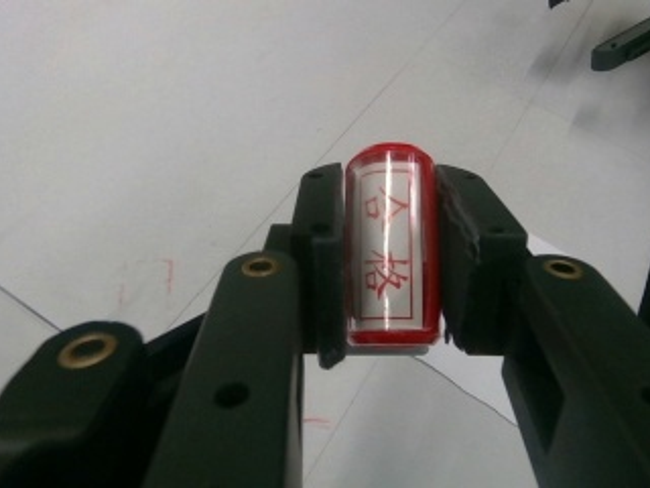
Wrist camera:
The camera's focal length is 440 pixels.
measured distance the red stamp @ column 391, row 247 to the surface at column 303, row 236 (centimeters):
2.4
d(the surface at column 167, row 177, the surface at column 114, row 116) (centimeters):
6.0
lens-to-red stamp @ column 391, row 247 distance (centimeters):
10.0
